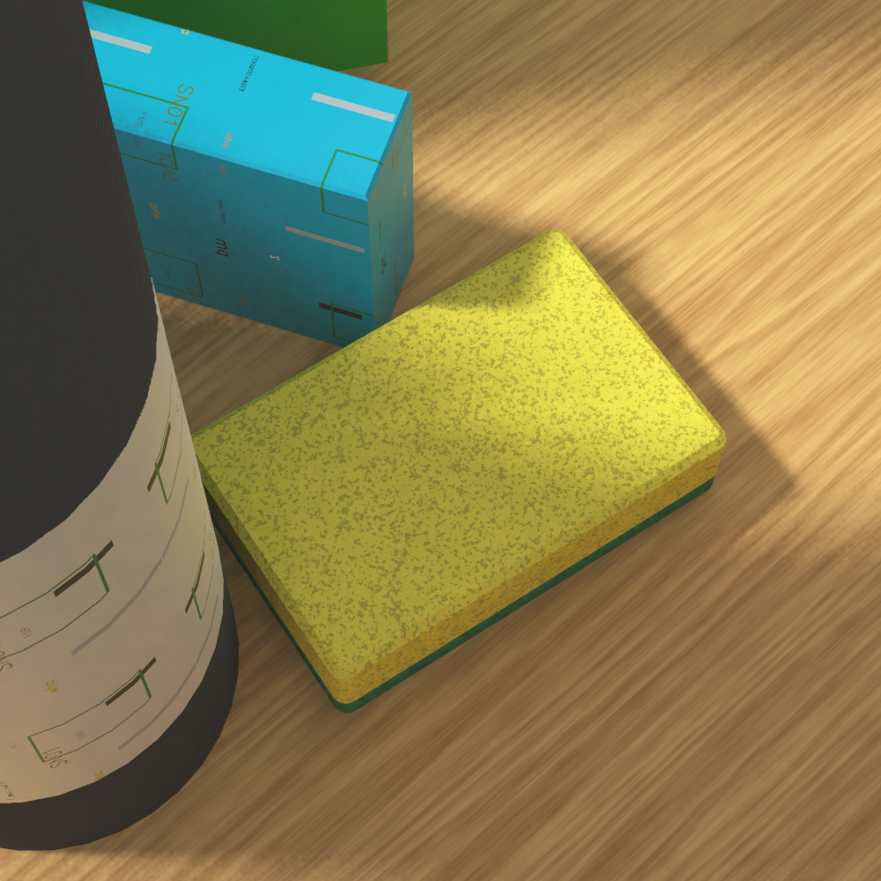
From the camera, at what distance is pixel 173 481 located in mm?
345

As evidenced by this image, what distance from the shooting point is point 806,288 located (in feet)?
1.65

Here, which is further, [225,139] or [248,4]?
[248,4]

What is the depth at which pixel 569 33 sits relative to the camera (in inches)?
21.08

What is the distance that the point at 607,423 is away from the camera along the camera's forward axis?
455 mm

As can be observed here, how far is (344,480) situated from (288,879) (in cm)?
8.9

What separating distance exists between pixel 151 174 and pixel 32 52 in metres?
0.21

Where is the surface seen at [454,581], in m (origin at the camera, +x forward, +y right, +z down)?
(0.438, 0.003, 0.031)

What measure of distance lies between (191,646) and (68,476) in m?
0.10

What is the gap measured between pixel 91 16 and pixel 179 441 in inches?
5.62

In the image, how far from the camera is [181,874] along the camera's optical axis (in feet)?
1.43

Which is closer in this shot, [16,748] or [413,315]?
[16,748]

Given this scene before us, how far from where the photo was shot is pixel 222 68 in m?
0.44

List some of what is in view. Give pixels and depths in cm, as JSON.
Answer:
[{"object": "sponge", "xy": [454, 466], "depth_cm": 45.0}]

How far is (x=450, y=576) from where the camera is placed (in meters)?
0.44

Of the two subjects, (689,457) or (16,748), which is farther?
(689,457)

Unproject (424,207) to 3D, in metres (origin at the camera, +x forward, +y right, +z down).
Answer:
(0.511, -0.004, -0.060)

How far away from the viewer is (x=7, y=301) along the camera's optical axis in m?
0.25
